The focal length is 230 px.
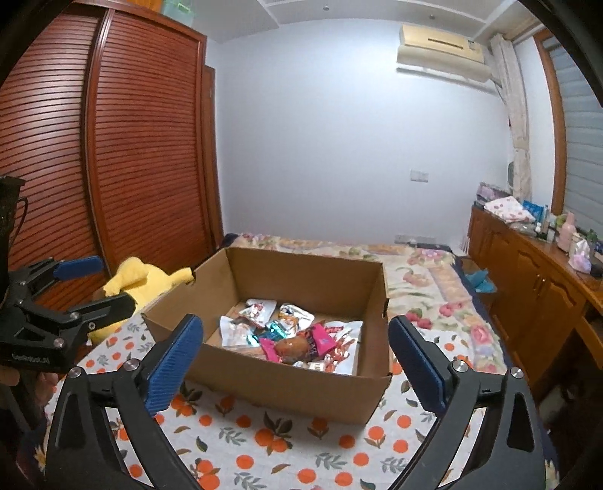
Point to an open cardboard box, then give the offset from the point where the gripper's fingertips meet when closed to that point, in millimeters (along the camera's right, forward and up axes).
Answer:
[302,392], offset (5, 81, -113)

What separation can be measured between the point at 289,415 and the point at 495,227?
1879 mm

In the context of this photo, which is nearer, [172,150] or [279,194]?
[172,150]

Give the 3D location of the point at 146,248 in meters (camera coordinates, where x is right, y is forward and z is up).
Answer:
(-0.666, 0.880, 0.005)

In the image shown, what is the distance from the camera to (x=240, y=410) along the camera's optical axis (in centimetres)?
25.1

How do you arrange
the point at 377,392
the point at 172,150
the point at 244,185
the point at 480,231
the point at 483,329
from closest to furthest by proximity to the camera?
the point at 377,392, the point at 483,329, the point at 172,150, the point at 480,231, the point at 244,185

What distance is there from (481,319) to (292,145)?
192.4 centimetres

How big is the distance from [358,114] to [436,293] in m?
1.568

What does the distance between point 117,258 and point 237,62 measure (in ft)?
7.070

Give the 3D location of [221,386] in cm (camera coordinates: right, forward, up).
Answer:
(-10.0, 26.0, -18.3)

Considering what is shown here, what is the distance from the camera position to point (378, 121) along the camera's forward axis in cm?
166.7

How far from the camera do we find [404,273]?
3.617 feet

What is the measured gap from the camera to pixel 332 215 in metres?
2.117

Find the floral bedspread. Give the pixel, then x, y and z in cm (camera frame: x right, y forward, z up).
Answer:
(422, 279), at (63.6, 103.9, -15.0)

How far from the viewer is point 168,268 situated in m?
1.030

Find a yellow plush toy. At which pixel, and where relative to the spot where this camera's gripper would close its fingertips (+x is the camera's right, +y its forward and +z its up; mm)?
[139, 283], offset (-518, 505, -74)

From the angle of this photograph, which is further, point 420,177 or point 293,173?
point 293,173

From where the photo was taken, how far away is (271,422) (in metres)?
0.235

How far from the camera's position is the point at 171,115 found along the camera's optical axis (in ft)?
2.904

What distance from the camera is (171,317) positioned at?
29.8cm
